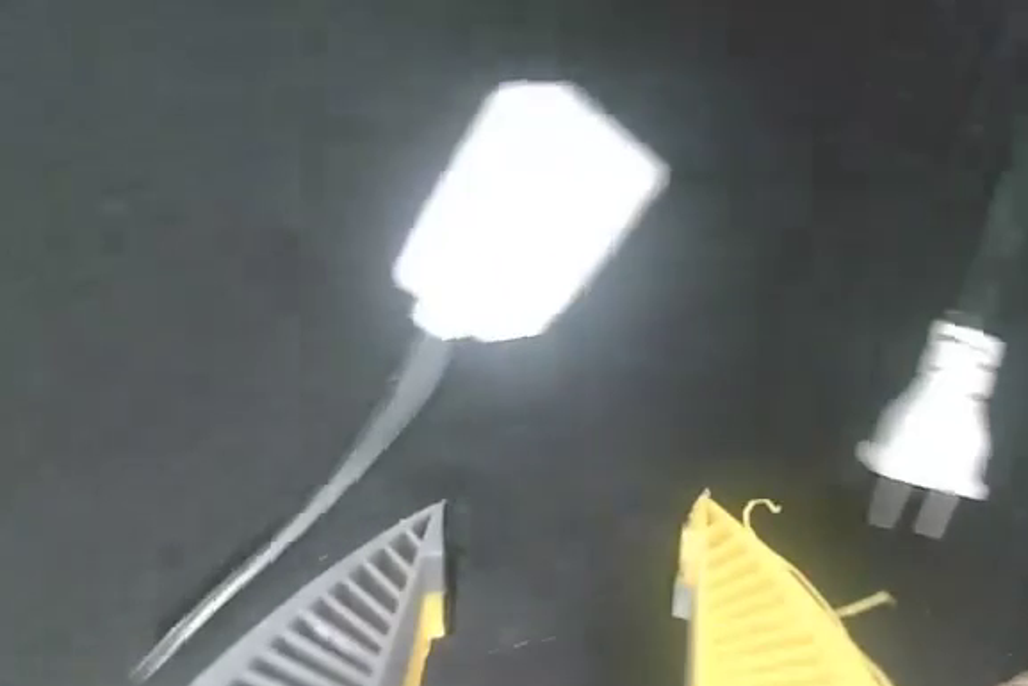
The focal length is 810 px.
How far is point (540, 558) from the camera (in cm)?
21.6
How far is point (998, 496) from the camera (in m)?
0.208
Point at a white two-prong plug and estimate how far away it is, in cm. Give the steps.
Position in the image: (930, 444)
Edges: (915, 531), (939, 321)
Size in the image = √((939 - 915)² + (531 - 321)²) = 211 px
Physical size ≈ 5.5 cm
Distance from the camera = focal length × physical size / size in the image = 810 × 5.5 / 211 = 21.1 cm
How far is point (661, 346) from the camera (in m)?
0.197
